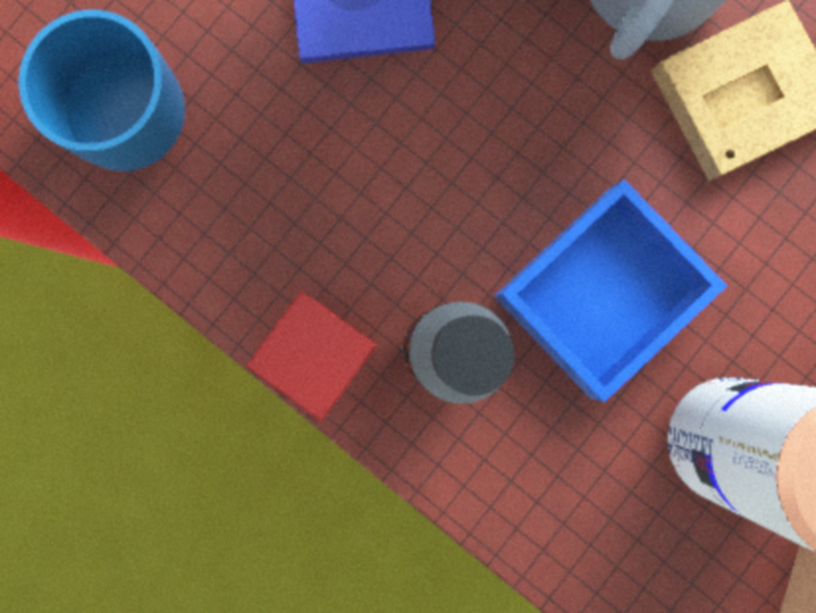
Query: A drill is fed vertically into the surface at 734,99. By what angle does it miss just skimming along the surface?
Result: about 90 deg
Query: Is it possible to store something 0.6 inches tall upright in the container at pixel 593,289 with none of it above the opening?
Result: yep
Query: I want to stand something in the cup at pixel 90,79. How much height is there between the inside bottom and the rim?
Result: about 1.9 inches
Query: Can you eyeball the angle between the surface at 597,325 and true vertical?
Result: about 90 deg
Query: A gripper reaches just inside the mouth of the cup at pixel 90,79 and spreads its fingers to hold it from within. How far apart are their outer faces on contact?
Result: about 2.5 inches
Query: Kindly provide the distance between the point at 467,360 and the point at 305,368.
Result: about 4.4 inches
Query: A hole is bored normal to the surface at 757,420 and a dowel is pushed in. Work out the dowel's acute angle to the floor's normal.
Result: about 90 deg
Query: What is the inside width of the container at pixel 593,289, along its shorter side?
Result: about 2.5 inches
